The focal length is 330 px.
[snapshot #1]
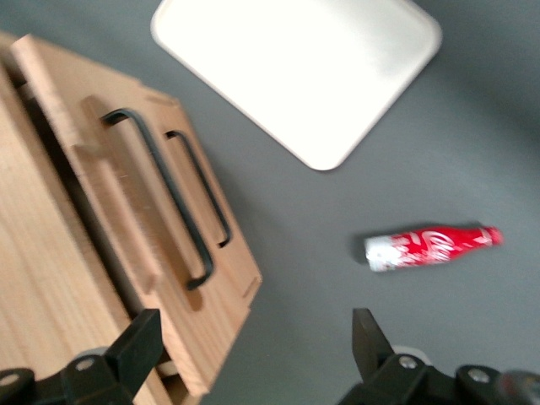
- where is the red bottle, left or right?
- right
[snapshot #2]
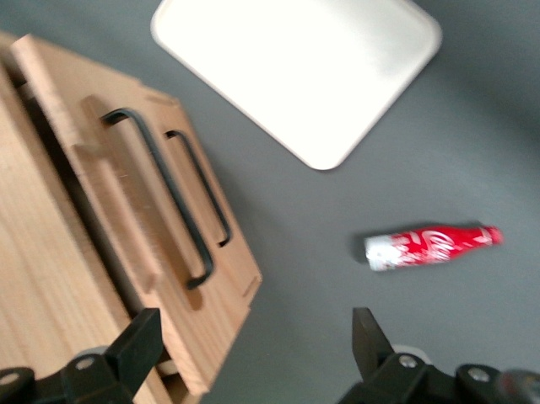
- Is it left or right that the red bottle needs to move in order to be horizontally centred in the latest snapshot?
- left
